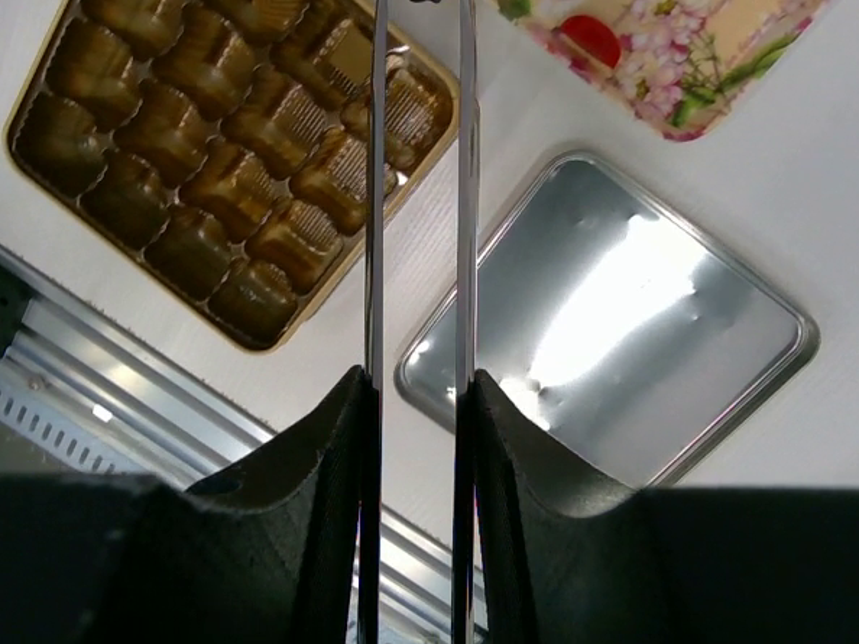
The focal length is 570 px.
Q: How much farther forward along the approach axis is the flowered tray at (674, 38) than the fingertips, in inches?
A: 8
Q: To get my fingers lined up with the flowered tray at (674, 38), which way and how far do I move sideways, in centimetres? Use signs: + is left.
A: -12
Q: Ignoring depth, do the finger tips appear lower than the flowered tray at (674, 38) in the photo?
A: yes
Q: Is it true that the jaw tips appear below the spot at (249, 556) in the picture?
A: no
